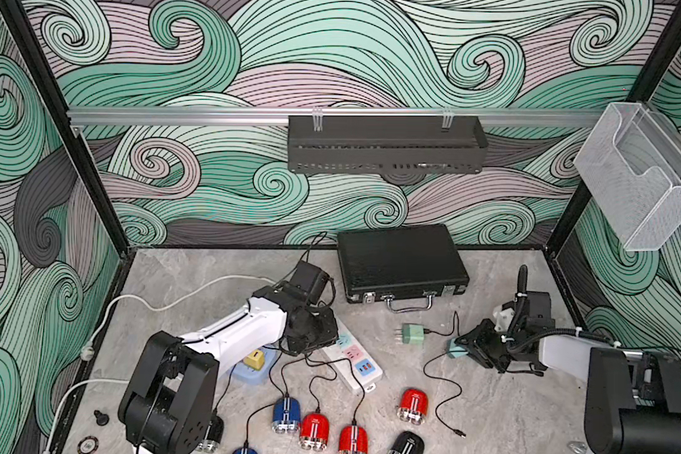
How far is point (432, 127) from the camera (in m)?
0.972
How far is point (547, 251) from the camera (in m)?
1.257
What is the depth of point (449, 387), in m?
0.971
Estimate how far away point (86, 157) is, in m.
1.044
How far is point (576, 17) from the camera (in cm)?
84.2
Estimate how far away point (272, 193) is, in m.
1.156
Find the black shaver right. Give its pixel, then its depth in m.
(408, 449), 0.853 m
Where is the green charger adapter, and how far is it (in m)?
(409, 333), 1.031 m
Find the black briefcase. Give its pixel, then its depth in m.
(403, 279), 1.071 m
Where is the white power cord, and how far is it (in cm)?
(86, 352), 105.1 cm
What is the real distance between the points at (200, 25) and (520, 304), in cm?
79.2
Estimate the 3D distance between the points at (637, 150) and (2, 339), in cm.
130.4
